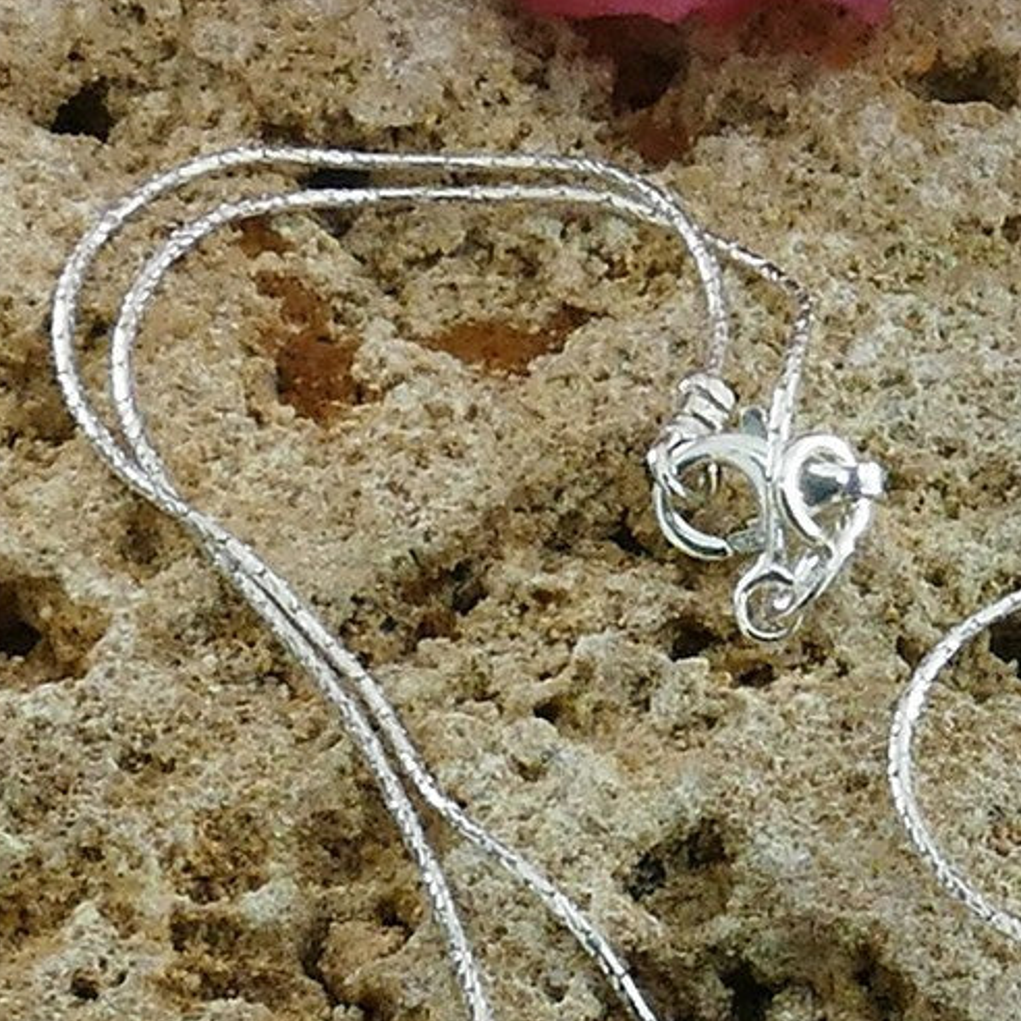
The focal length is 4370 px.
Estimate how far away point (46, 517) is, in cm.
21.5
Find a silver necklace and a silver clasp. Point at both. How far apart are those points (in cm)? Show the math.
Silver necklace: pixel (777, 598), depth ~ 21.5 cm
Silver clasp: pixel (783, 503), depth ~ 21.4 cm
Difference across the image ~ 0.5 cm
Depth difference = 21.5 - 21.4 = 0.1 cm
Distance = sqrt(difference across the image**2 + depth difference**2) = sqrt(0.5**2 + 0.1**2) = 0.5 cm
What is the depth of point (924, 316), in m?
0.224
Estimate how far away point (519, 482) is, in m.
0.218
